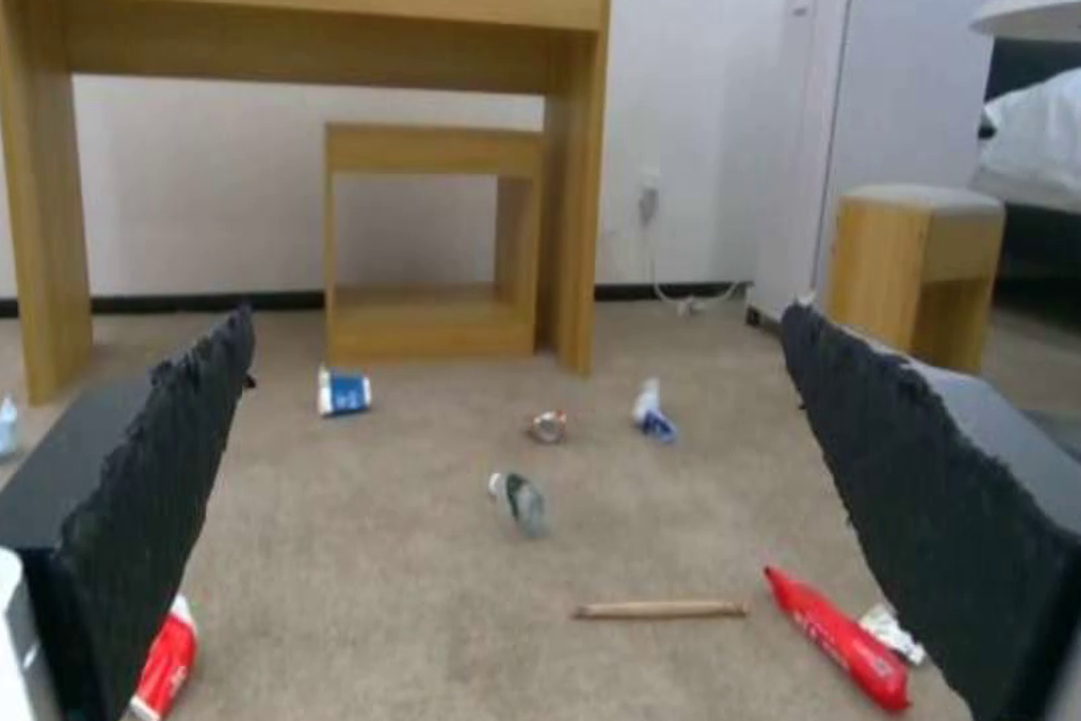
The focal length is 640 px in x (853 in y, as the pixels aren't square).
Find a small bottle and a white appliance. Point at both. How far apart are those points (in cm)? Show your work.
Small bottle: pixel (514, 492), depth ≈ 107.4 cm
White appliance: pixel (883, 62), depth ≈ 181.8 cm
Gap in the image plane ≈ 136.2 cm
Depth gap = 181.8 − 107.4 = 74.4 cm
Straight-line distance = √(gap in the image plane² + depth gap²) = √(136.2² + 74.4²) = 155.2 cm
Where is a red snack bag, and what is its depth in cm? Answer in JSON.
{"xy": [879, 673], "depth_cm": 78.2}
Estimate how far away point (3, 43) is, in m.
1.284
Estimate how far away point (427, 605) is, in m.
0.915
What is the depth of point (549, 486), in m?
1.220
